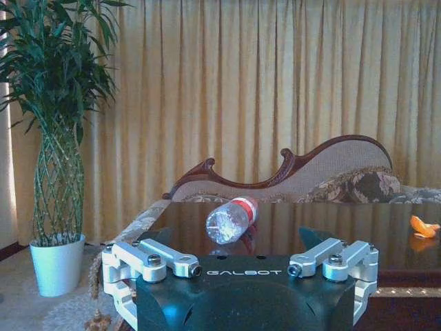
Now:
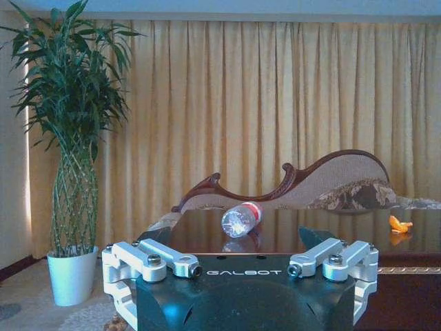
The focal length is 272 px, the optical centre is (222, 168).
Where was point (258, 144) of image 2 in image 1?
[256, 128]
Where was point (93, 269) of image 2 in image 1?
[80, 258]
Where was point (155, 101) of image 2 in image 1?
[146, 80]
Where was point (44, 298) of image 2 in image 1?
[28, 288]
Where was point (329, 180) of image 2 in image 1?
[330, 167]
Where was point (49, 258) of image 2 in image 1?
[32, 247]
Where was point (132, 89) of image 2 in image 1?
[121, 67]
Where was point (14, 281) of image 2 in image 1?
out of view
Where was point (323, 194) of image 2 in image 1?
[323, 182]
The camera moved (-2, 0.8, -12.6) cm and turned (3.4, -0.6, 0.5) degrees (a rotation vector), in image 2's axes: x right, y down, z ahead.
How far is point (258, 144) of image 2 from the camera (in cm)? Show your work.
In image 1: (256, 128)
Lens distortion: small
Corrected for the turn = (256, 128) rotated by (-3.4, 0.6, -0.5) degrees = (258, 144)
Shift in x = 258 − 258 = 0 px, too small to triangulate
Depth ≈ 263.8 cm
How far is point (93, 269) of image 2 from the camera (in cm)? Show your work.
In image 1: (80, 258)
Lens distortion: small
Corrected for the turn = (80, 258) rotated by (-3.4, 0.6, -0.5) degrees = (81, 277)
Shift in x = 81 − 93 = -12 px
Pixels from centre = 81 − 222 = -141 px
Depth = (focal length × move right − pixels from centre × move ahead) ÷ shift = (272 × (-2) − (-141) × (-12.6)) ÷ (-12) = (-544 − 1776.6) ÷ (-12) = -2320.6 ÷ (-12) = 193.4 cm
